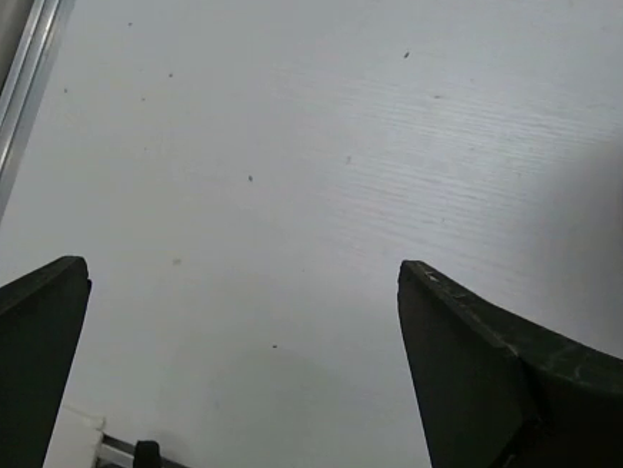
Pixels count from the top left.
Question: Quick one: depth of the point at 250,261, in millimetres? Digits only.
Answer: 400

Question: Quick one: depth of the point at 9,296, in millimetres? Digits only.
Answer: 108

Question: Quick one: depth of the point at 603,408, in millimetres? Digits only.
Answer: 64

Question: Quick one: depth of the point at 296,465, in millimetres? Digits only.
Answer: 381

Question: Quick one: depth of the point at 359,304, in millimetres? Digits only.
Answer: 387

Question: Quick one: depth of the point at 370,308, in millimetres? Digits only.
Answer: 386

